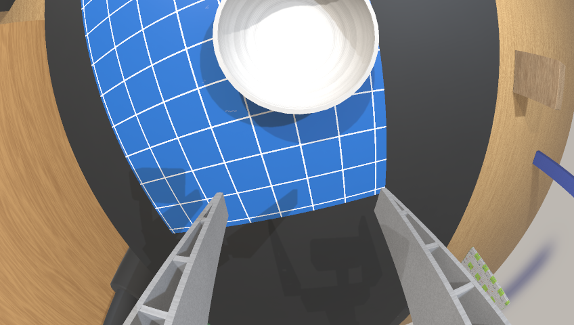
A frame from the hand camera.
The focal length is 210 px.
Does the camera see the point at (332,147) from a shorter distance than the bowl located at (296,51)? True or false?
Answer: False
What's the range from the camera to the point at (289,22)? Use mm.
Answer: 117 millimeters
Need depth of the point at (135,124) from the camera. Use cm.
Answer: 14.6 centimeters
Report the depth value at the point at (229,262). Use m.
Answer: 0.236 meters
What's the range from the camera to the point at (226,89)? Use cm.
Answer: 14.0 centimeters
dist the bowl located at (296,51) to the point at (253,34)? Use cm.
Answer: 3.1 centimeters
